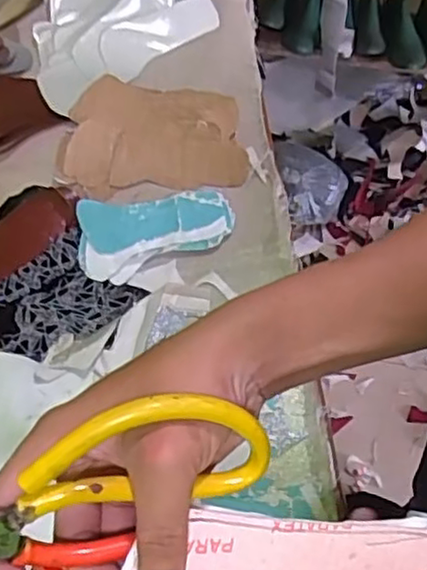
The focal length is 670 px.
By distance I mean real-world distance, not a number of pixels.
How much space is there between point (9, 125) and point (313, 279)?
665 millimetres

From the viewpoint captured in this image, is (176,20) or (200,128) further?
(176,20)

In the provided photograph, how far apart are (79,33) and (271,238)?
1.237 feet

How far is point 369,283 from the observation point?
1.061 feet

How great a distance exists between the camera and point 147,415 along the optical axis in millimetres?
268

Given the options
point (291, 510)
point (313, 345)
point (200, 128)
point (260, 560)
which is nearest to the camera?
point (260, 560)

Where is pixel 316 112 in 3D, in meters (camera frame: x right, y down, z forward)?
(0.279, -0.442, 1.803)

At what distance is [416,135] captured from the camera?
5.604 ft

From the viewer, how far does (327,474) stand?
0.669 metres

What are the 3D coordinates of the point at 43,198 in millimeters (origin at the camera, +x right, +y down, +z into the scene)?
(-189, -92, 813)

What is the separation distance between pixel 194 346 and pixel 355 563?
0.123m

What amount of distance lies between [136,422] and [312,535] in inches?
3.80

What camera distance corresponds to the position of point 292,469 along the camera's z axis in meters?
0.673

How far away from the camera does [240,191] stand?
83.6 centimetres

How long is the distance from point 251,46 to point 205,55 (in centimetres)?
6.3

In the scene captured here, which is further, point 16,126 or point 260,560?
point 16,126

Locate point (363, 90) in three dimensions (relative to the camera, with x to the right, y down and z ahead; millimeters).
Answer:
(402, -500, 1795)

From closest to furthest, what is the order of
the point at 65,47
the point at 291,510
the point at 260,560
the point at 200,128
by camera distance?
the point at 260,560, the point at 291,510, the point at 200,128, the point at 65,47

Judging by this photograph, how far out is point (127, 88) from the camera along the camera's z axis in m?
0.849

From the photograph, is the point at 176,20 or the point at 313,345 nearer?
the point at 313,345

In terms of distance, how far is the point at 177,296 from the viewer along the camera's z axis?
77.8 centimetres

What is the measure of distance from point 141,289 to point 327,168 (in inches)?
35.36

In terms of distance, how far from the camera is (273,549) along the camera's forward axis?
28.4 centimetres
